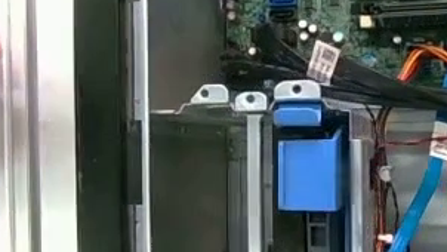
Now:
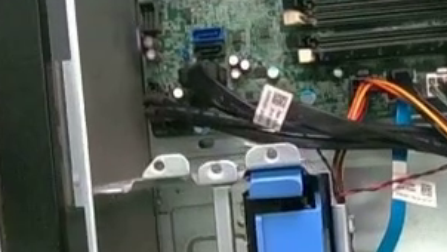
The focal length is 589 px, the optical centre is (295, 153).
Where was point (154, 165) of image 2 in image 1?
[200, 92]
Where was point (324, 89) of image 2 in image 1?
[385, 55]
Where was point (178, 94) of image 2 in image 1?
[252, 51]
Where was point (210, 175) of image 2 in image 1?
[245, 104]
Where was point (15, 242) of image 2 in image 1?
[87, 143]
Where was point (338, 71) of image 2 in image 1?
[397, 38]
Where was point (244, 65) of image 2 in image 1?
[312, 29]
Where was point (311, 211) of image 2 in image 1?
[328, 141]
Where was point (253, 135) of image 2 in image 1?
hidden
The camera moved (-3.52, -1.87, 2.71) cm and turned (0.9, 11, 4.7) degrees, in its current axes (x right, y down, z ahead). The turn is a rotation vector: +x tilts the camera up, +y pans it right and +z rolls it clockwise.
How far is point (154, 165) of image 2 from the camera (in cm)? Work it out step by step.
Match in image 1: (200, 92)
Lens distortion: small
With the camera's turn undone = (200, 92) rotated by (-0.9, -11, -4.7) degrees = (74, 112)
Shift in x = 74 - 154 = -80 px
Pixels from centre = 74 - 295 = -221 px
Depth = (focal length × move right - pixels from centre × move ahead) / shift = (589 × (-3.52) - (-221) × 2.71) / (-80) = (-2073.28 - (-598.91)) / (-80) = -1474.37 / (-80) = 18.4 cm
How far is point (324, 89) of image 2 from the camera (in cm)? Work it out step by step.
Match in image 1: (385, 55)
Lens distortion: small
With the camera's turn undone = (385, 55) rotated by (-0.9, -11, -4.7) degrees = (263, 63)
Shift in x = 263 - 324 = -61 px
Pixels from centre = 263 - 295 = -32 px
Depth = (focal length × move right - pixels from centre × move ahead) / shift = (589 × (-3.52) - (-32) × 2.71) / (-61) = (-2073.28 - (-86.72)) / (-61) = -1986.56 / (-61) = 32.6 cm
